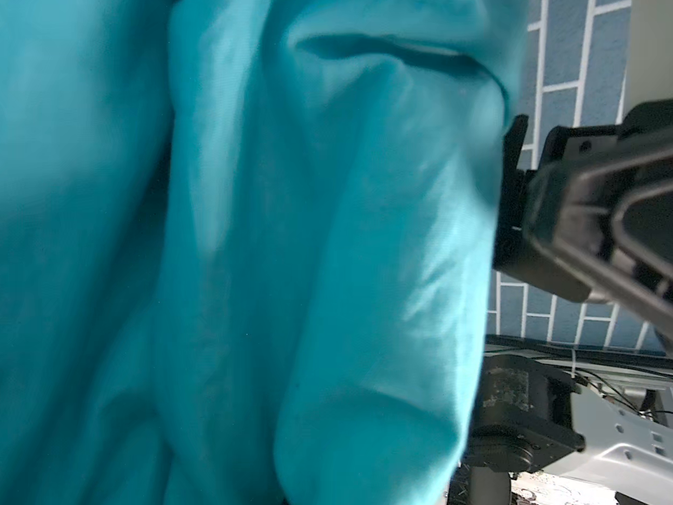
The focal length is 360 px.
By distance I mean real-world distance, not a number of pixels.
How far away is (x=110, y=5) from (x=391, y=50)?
0.178 ft

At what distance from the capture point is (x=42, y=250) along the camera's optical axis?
0.222ft

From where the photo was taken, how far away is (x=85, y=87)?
69mm

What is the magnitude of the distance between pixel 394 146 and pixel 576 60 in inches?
18.09

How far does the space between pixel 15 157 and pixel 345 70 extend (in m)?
0.059

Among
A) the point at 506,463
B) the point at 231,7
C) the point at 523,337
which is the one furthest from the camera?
the point at 523,337

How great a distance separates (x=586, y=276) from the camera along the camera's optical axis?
74mm

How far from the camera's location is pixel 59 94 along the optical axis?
0.216 feet

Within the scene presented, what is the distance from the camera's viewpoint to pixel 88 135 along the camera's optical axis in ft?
0.231

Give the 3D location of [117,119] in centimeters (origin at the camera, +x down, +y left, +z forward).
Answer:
(-2.5, 4.4, 7.4)

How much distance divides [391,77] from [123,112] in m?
0.054

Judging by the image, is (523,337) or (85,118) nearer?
(85,118)

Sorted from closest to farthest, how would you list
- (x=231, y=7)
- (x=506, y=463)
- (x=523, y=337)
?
(x=231, y=7)
(x=506, y=463)
(x=523, y=337)

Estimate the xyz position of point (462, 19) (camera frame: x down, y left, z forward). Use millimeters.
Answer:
(-41, -24, 71)

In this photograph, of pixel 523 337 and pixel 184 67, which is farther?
pixel 523 337

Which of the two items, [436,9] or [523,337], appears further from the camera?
[523,337]

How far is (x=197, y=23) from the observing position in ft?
0.215

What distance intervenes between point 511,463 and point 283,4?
1.140 feet

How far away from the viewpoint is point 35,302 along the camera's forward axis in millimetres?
68

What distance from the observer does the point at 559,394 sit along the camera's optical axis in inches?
11.85

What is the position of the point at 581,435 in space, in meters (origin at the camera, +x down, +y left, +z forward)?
(0.132, -0.188, 0.275)

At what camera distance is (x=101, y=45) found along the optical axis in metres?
0.071

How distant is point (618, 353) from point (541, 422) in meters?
0.442
